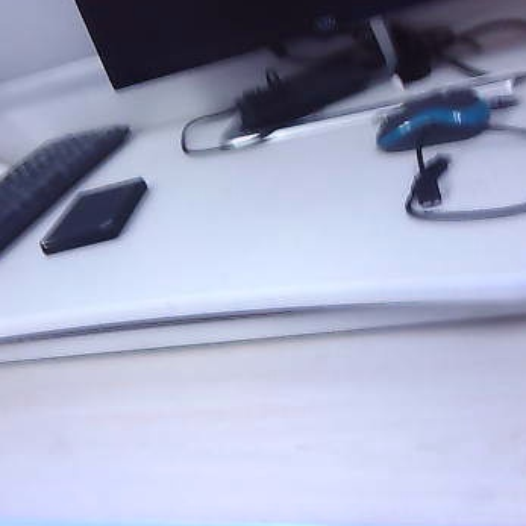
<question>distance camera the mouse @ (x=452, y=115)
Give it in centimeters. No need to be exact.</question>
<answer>57 centimeters</answer>
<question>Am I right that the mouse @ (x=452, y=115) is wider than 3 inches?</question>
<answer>no</answer>
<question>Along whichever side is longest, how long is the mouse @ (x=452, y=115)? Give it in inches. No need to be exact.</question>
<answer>4 inches</answer>
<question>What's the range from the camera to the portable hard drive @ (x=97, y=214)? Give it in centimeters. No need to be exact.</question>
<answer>68 centimeters</answer>
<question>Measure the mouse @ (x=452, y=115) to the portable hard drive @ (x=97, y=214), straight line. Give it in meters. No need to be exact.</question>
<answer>0.35 meters</answer>
